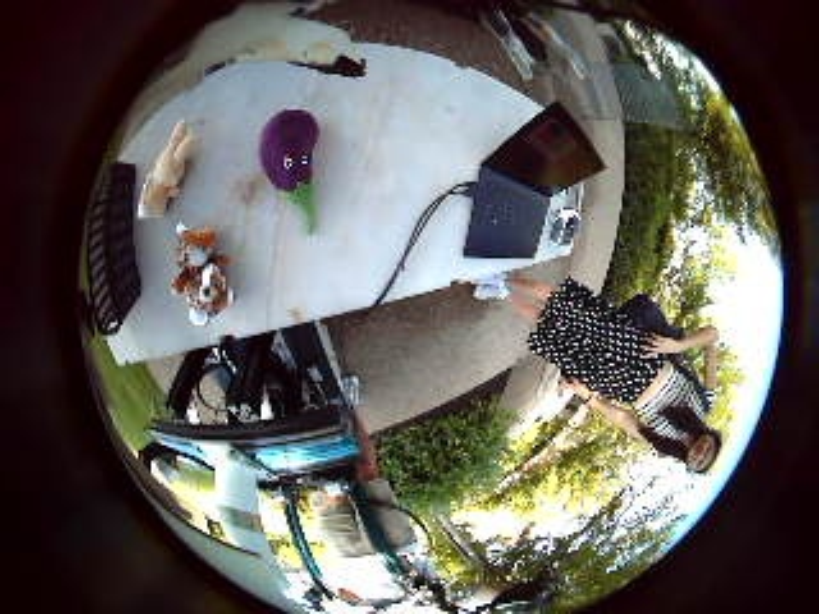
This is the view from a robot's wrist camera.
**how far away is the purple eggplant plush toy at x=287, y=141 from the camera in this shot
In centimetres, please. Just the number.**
18.4

